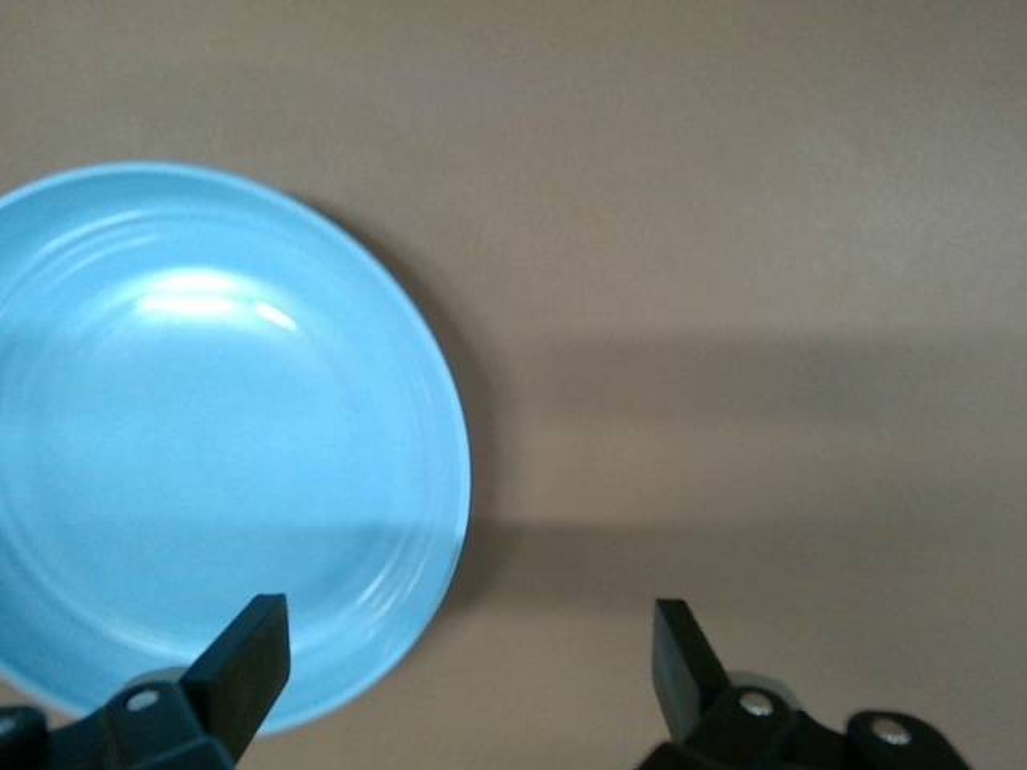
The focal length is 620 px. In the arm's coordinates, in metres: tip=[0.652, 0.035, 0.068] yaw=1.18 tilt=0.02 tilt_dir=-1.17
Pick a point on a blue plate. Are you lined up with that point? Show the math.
Blue plate: pixel (233, 417)
Spot straight below the gripper: (489, 524)
Error right in the image ≈ -0.091 m
Error up in the image ≈ 0.043 m
Image right, in the arm's axes = (cos(yaw), sin(yaw)) = (cos(1.18), sin(1.18)) = (0.381, 0.925)
Image up, in the arm's axes = (-sin(yaw), cos(yaw)) = (-0.925, 0.381)
Move = error right · image right + error up · image up = -0.091 · (0.381, 0.925) + 0.043 · (-0.925, 0.381) = (-0.074, -0.068) m
Target = tip + move = (0.652, 0.035) + (-0.074, -0.068) = (0.578, -0.033) m
Length of the move = √((-0.074)² + (-0.068)²) = 0.100 m
Lined up (within 0.02 m)? 0.100 ≥ 0.02, so no
